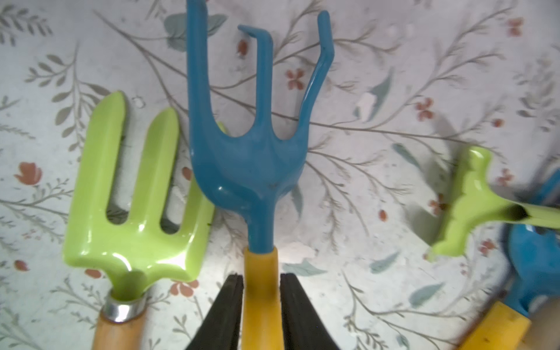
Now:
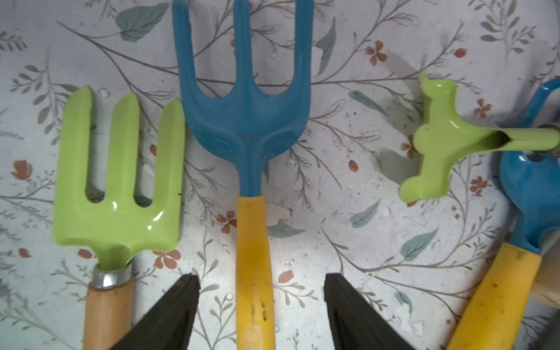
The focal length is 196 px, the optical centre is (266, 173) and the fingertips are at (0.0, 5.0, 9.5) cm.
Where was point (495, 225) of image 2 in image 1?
[494, 283]
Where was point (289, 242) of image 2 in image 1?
[309, 281]
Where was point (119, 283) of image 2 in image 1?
[134, 315]
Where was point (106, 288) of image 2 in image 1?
[122, 321]
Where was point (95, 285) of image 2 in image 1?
[108, 316]
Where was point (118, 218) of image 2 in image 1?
[139, 244]
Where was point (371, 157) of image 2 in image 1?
[400, 209]
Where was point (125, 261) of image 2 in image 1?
[141, 290]
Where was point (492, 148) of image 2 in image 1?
[512, 220]
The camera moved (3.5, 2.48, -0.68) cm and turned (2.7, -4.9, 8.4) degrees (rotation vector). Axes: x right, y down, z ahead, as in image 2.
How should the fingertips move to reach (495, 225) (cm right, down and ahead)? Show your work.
Match in image 1: (494, 283)
Lens distortion: small
Corrected for the turn = (494, 283) rotated by (-2.7, 4.9, -8.4) degrees = (562, 268)
Shift in x = 562 - 495 = 67 px
Pixels from centre = 562 - 266 = 296 px
Depth = (focal length · move right - pixels from centre · move ahead) / shift = (196 · 3.5 - 296 · (-0.68)) / 67 = (686 - (-201.28)) / 67 = 887.28 / 67 = 13.2 cm
Right of the camera ≈ 15.5 cm
Down from the camera ≈ 3.2 cm
From the fingertips = (right, down, depth) - fingertips = (15.5, 3.2, 13.2) - (0.0, 5.0, 9.5) = (15.5, -1.8, 3.7) cm
If I closed now, would that point be between the fingertips? no
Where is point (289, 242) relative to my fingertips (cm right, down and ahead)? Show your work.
Match in image 1: (309, 281)
Lens distortion: small
Corrected for the turn = (309, 281) rotated by (-2.7, 4.9, -8.4) degrees = (345, 287)
Shift in x = 345 - 289 = 56 px
Pixels from centre = 345 - 266 = 79 px
Depth = (focal length · move right - pixels from centre · move ahead) / shift = (196 · 3.5 - 79 · (-0.68)) / 56 = (686 - (-53.72)) / 56 = 739.72 / 56 = 13.2 cm
Right of the camera ≈ 1.5 cm
Down from the camera ≈ 4.4 cm
From the fingertips = (right, down, depth) - fingertips = (1.5, 4.4, 13.2) - (0.0, 5.0, 9.5) = (1.5, -0.6, 3.7) cm
If I closed now, would that point be between the fingertips? no
